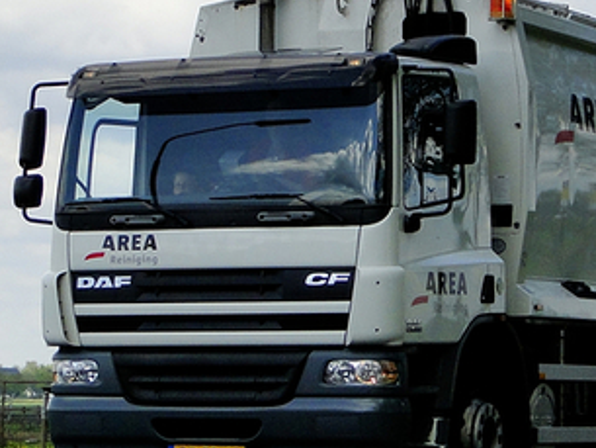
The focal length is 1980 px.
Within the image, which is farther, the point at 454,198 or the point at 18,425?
the point at 18,425

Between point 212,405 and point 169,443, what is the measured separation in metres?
0.40

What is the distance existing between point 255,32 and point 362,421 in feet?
12.5

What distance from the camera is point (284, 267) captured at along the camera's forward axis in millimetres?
12312

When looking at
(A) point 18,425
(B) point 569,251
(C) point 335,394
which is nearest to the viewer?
(C) point 335,394

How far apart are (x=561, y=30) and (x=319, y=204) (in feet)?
10.7

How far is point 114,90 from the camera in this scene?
1314cm

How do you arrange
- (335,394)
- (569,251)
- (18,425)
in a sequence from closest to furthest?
(335,394)
(569,251)
(18,425)

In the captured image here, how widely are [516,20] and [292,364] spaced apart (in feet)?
10.7

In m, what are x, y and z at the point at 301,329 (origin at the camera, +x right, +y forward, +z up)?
(0.02, 12.34, -0.66)

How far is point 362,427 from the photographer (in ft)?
40.0

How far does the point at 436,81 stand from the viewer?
13.1 m

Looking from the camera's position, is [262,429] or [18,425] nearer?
[262,429]

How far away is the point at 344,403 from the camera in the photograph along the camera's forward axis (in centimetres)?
1222

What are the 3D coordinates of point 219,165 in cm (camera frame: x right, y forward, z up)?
(-50, 1264, 37)

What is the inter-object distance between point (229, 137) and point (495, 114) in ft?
7.27

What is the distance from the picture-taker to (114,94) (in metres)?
13.1

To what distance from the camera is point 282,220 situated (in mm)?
12314

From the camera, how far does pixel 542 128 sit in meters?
14.1

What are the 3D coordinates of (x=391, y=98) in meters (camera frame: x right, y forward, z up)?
(0.59, 12.53, 0.79)

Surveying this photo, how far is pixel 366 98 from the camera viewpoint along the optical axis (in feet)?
40.9

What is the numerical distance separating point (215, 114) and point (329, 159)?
86 centimetres
